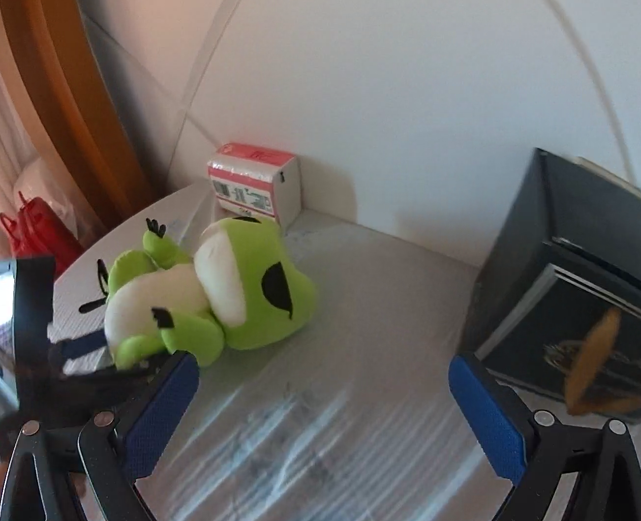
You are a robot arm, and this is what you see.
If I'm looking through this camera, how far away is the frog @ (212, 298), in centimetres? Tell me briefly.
The camera sees the frog @ (212, 298) at a depth of 21.8 cm.
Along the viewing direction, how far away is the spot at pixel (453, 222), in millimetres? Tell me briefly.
The spot at pixel (453, 222) sits 291 mm from the camera.
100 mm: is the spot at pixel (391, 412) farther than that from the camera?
yes
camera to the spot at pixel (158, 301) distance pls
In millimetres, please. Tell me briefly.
The spot at pixel (158, 301) is at a depth of 210 mm.
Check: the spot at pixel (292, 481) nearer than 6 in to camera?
no
